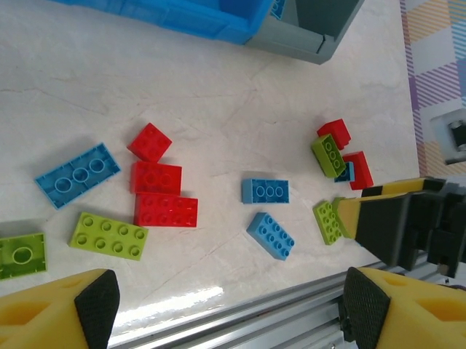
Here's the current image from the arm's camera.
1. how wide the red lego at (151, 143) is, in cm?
around 3.1 centimeters
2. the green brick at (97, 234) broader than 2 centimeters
yes
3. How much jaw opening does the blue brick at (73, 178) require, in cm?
around 3.0 centimeters
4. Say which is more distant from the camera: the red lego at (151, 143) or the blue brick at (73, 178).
the red lego
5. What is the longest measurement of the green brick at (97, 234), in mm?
around 62 millimeters
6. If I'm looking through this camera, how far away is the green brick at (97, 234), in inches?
around 10.0 inches
